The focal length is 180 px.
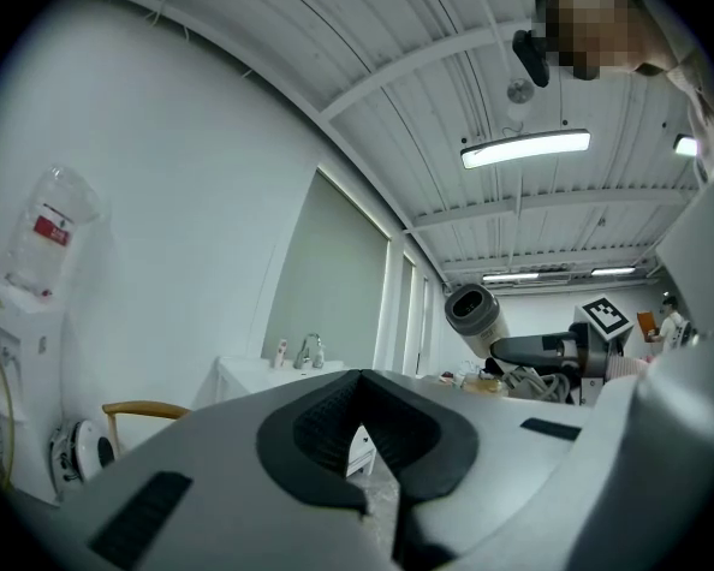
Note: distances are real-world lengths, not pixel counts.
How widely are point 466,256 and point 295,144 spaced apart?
11.024ft

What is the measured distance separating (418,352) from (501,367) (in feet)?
10.591

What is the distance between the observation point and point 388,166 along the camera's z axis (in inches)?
71.09

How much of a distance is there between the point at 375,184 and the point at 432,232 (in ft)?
4.521

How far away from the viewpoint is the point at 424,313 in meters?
3.443

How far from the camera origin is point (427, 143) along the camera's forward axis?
4.753 ft

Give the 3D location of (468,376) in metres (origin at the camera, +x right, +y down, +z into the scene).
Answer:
(1.722, 1.424, 2.393)

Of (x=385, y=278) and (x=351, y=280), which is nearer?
(x=351, y=280)

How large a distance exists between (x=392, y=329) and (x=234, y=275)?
187.4 cm

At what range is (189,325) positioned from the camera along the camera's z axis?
2.324 ft

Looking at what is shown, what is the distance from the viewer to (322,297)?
159.5 centimetres

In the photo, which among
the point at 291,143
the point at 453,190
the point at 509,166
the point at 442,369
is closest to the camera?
the point at 291,143

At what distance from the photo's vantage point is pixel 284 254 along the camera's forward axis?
1161mm

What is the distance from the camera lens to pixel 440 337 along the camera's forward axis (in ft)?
12.940

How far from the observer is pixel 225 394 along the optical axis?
29.85 inches

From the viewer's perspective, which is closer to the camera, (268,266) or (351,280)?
(268,266)

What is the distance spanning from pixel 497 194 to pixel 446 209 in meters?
0.689

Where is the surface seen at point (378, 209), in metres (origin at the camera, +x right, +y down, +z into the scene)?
(0.257, -0.928, 2.111)

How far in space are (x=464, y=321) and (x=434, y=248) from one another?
130.79 inches

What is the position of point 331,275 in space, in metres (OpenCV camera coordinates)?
(-0.243, -0.091, 1.690)

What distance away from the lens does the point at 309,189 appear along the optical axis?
1.530 m

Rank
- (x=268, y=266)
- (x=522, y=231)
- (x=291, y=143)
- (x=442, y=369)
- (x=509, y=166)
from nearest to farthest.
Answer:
(x=268, y=266)
(x=291, y=143)
(x=509, y=166)
(x=522, y=231)
(x=442, y=369)

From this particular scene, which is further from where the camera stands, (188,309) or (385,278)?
(385,278)
